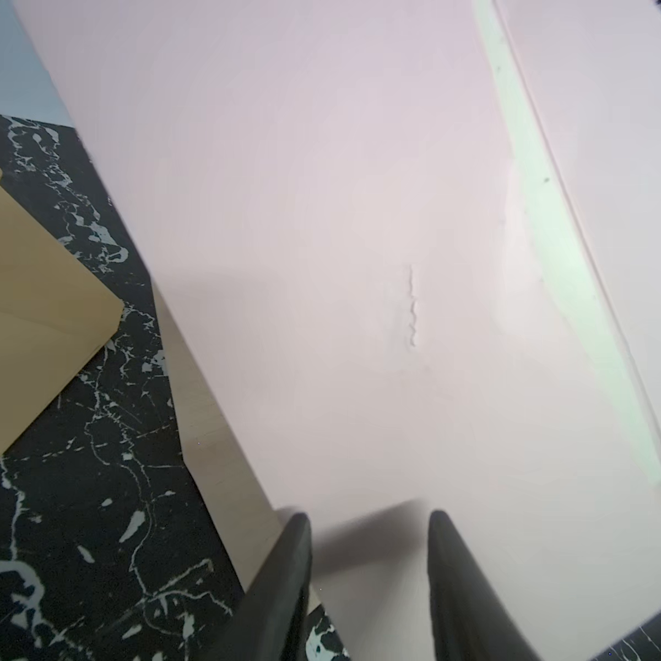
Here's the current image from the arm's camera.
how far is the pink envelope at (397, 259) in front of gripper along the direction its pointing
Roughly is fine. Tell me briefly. To be level with the pink envelope at (397, 259), the gripper must still advance 2 cm.
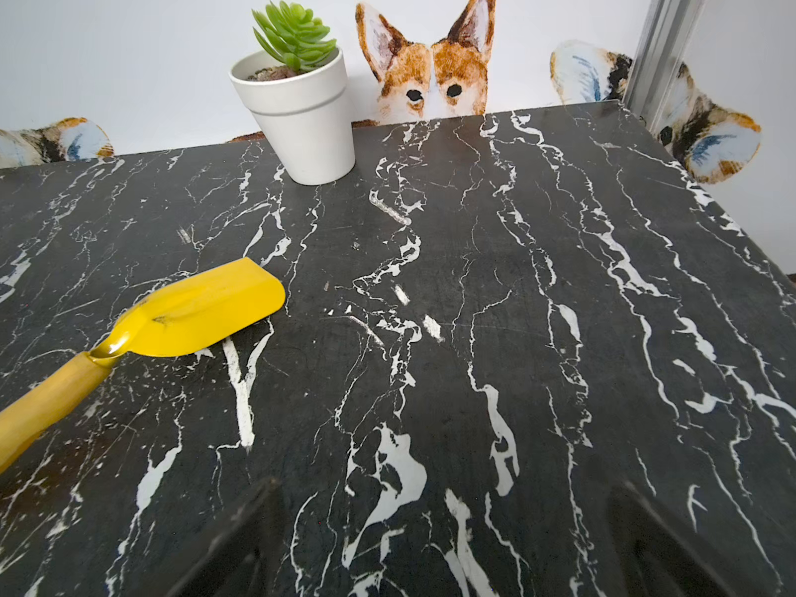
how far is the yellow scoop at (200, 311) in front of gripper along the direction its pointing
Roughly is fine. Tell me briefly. To be level with the yellow scoop at (200, 311), the gripper must still advance 11 cm.
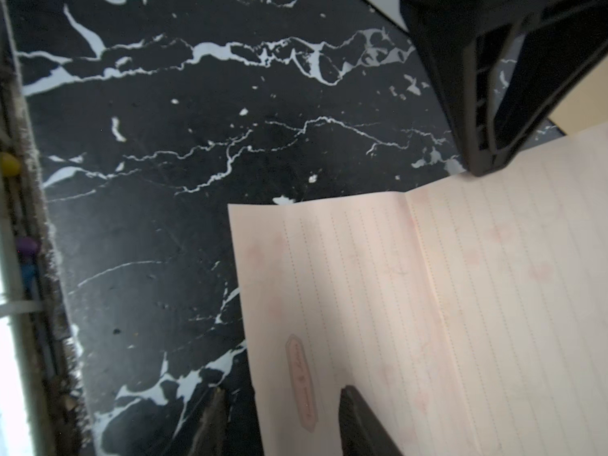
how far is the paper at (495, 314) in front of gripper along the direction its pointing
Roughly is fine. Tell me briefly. To be level with the paper at (495, 314), the gripper must still advance 4 cm.
